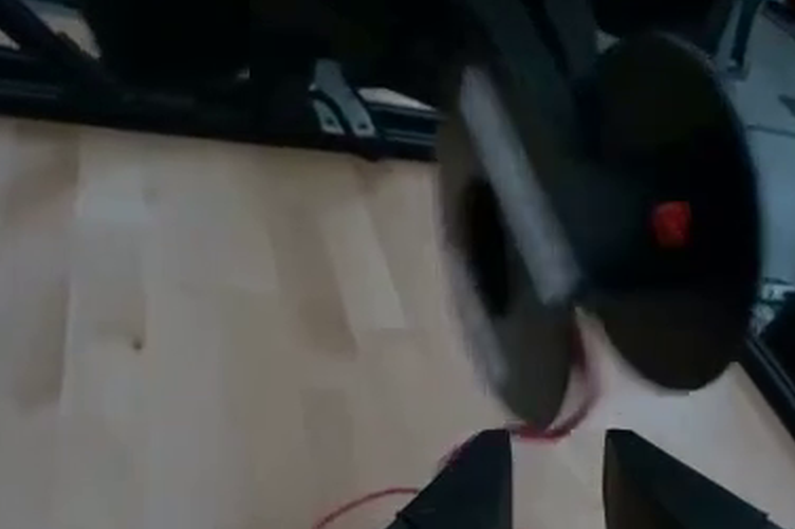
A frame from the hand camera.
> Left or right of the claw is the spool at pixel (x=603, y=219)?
Right.
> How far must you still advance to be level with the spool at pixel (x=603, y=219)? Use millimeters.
33 millimeters.
